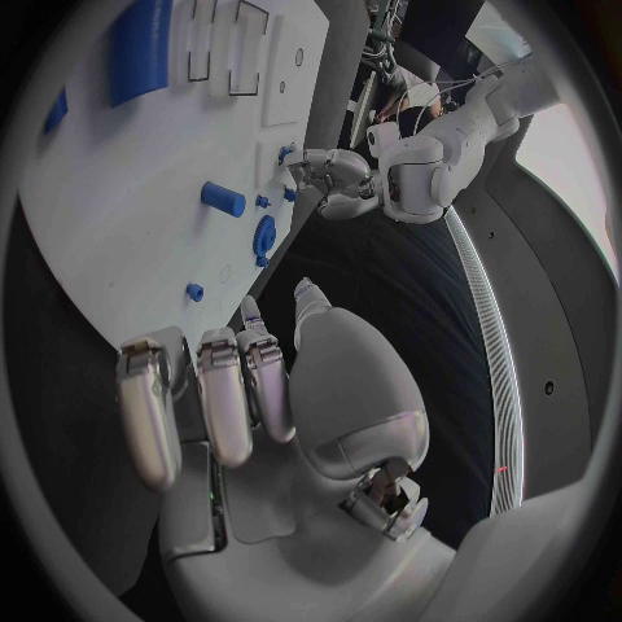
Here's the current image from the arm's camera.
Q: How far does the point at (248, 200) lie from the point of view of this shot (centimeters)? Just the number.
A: 20.6
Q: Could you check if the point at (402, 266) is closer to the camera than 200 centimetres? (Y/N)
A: Y.
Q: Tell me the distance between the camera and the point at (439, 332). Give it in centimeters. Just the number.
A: 90.3
